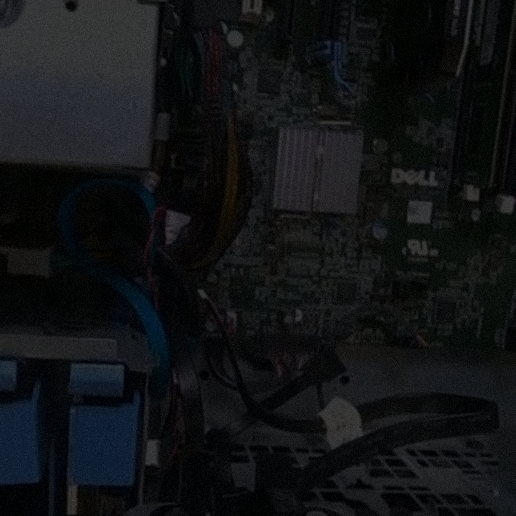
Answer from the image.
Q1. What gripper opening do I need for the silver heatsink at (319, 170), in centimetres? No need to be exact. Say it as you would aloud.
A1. Four centimetres.

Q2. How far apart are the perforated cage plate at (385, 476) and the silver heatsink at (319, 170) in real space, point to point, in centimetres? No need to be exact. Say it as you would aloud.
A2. Sixteen centimetres.

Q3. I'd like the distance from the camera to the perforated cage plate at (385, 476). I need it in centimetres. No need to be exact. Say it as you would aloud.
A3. Thirty-one centimetres.

